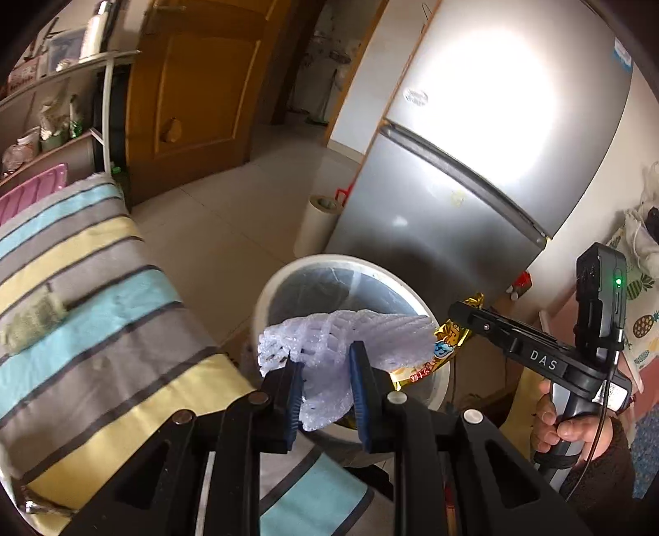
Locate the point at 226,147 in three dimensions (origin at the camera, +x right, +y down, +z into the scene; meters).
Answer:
(-0.563, -0.773, 1.214)

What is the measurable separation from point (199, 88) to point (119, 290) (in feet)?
3.81

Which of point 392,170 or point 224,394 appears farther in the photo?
point 392,170

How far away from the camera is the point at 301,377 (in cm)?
10.3

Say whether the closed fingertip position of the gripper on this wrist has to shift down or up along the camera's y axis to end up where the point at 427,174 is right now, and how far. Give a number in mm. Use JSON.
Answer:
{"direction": "up", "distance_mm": 277}

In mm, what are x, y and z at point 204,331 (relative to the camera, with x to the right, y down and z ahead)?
(-96, 38, 184)

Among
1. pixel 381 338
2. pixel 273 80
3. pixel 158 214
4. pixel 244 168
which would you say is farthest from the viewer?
pixel 273 80

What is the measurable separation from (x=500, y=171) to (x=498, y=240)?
0.514ft

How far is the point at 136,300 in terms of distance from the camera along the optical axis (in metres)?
0.16

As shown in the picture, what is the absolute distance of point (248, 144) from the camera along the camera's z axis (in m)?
1.35

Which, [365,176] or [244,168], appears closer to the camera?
[365,176]

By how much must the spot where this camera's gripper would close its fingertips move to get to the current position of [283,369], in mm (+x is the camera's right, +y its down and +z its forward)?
(-17, 0, -32)

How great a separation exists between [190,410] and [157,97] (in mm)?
1185

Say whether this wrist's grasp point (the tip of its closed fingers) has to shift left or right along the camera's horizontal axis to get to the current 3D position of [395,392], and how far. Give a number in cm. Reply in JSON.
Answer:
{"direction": "right", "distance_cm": 2.5}

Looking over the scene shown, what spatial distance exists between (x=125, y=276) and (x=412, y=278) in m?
0.63

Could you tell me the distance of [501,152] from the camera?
1.251 ft

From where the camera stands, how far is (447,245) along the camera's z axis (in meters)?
0.55

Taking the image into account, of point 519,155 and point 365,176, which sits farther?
point 365,176

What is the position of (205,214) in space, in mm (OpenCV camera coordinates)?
(-548, -317, 1038)

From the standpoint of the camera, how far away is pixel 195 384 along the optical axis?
0.474 feet

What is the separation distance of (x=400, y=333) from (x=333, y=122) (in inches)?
99.39

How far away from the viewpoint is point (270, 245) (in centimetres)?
105.1

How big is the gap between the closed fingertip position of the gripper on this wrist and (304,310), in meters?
0.25

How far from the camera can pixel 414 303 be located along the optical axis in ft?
1.13

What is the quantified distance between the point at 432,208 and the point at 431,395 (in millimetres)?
421

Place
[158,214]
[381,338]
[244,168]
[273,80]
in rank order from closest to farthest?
[381,338] < [158,214] < [244,168] < [273,80]

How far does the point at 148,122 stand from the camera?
0.70 m
